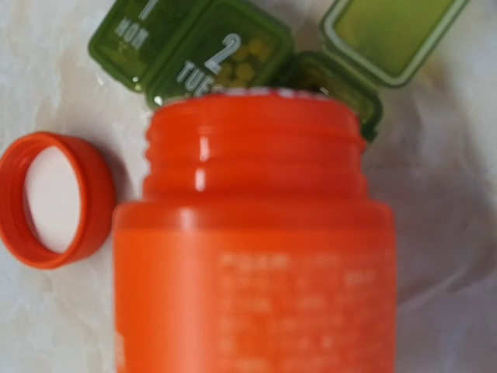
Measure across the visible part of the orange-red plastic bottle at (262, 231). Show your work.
Physical size ~ 4.6 cm
Edge pixels: (115, 231), (394, 231)
Size in pixels = 394 - 115 = 279 px
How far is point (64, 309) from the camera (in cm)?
15.4
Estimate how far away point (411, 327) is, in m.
0.116
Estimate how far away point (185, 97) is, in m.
0.109
